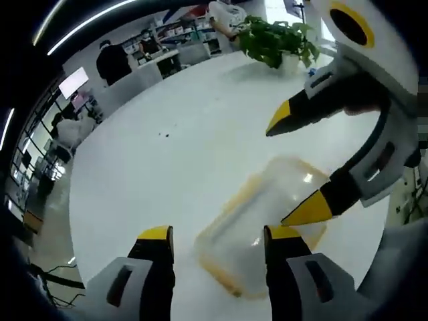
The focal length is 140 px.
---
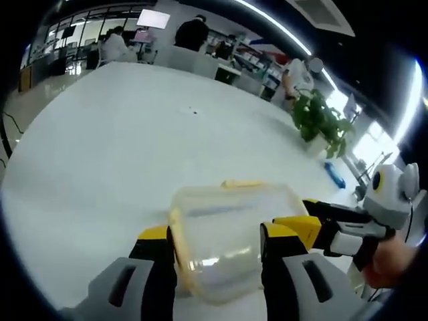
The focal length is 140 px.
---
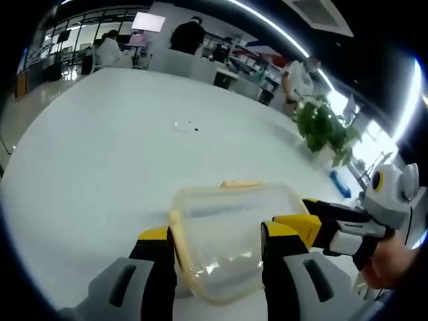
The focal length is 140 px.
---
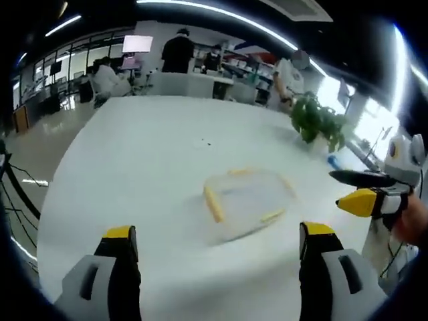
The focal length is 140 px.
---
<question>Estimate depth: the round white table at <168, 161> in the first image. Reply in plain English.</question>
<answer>Estimated at 32.0 cm.</answer>
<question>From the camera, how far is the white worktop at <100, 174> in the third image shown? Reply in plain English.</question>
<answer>Looks like 15.6 cm.</answer>
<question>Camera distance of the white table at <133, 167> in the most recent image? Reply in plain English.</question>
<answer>Maybe 30.5 cm.</answer>
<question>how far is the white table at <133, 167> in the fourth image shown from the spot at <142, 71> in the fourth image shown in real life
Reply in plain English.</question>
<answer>The distance is about 438.4 cm.</answer>
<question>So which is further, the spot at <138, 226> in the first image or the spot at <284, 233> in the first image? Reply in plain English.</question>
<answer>The spot at <138, 226> in the first image is further away.</answer>
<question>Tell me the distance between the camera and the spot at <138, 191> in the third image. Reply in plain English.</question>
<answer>That's 17.0 cm.</answer>
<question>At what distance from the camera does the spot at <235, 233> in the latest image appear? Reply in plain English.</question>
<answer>Roughly 24.1 cm.</answer>
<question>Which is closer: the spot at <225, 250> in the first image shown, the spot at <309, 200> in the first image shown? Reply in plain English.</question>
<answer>The spot at <309, 200> in the first image shown is nearer the lens.</answer>
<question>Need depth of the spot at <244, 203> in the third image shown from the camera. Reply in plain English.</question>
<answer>Its depth is about 21.7 cm.</answer>
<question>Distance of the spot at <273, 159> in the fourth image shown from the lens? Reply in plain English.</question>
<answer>The spot at <273, 159> in the fourth image shown sits about 48.3 cm away.</answer>
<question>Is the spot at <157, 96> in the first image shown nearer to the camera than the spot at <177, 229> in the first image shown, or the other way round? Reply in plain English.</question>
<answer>I'd say the spot at <177, 229> in the first image shown.</answer>
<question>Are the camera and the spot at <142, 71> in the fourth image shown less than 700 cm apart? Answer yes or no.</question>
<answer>Yes.</answer>
